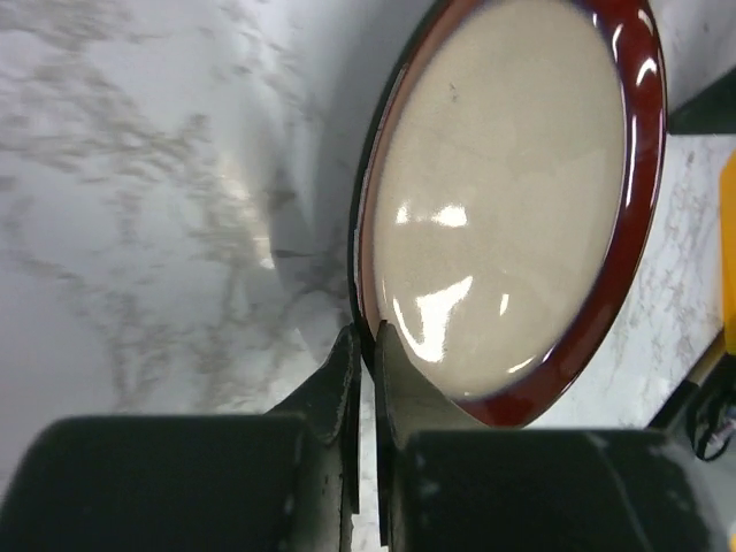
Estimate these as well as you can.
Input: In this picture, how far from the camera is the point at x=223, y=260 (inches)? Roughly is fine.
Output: 5
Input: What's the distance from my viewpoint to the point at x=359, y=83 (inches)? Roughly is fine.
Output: 6
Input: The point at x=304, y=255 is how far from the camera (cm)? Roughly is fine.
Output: 15
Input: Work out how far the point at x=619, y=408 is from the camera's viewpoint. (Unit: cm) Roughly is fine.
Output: 35
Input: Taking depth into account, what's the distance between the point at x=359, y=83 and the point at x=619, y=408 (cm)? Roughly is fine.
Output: 33
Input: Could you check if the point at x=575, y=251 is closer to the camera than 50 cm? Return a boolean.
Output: True
